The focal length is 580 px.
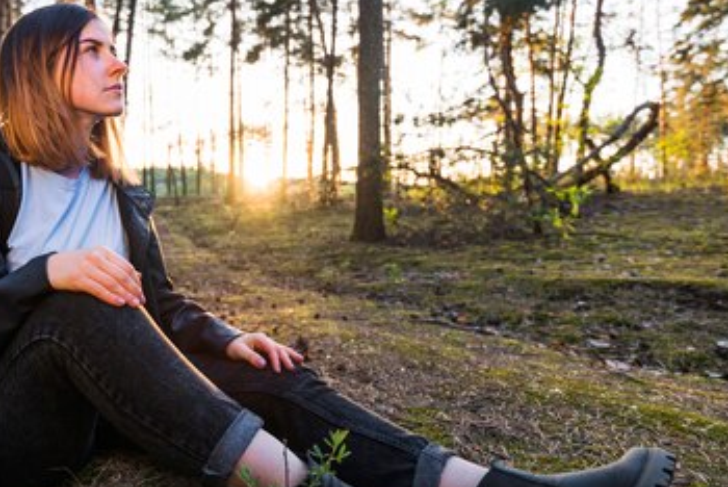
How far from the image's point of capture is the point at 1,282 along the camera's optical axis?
4.96ft

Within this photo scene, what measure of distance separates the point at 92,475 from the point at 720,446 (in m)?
2.30

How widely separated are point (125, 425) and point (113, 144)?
126cm

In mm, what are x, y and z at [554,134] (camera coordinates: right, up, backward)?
(2516, 1497, -8623)

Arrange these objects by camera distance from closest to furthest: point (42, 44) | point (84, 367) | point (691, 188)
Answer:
1. point (84, 367)
2. point (42, 44)
3. point (691, 188)

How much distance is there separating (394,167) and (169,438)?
742 cm

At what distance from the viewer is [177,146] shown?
42122 mm

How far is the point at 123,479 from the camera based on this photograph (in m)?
1.83

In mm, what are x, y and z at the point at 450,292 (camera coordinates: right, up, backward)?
(775, -470, -5818)

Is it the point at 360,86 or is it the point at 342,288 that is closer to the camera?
the point at 342,288

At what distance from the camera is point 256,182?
30980 mm

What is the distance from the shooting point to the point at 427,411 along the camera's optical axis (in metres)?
2.61

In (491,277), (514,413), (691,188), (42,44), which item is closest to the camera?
(42,44)

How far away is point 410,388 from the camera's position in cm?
291

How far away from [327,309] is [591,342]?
77.1 inches

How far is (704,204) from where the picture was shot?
37.7 feet

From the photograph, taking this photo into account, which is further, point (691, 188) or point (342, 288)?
point (691, 188)

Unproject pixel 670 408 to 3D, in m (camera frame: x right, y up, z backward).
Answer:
(1.30, -0.73, -2.83)

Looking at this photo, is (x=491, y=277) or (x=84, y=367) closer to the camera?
(x=84, y=367)

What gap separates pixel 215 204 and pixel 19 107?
2294 centimetres

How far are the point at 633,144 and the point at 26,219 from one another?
36.6 ft

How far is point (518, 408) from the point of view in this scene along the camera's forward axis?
2701 mm

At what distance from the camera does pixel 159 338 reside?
159 centimetres
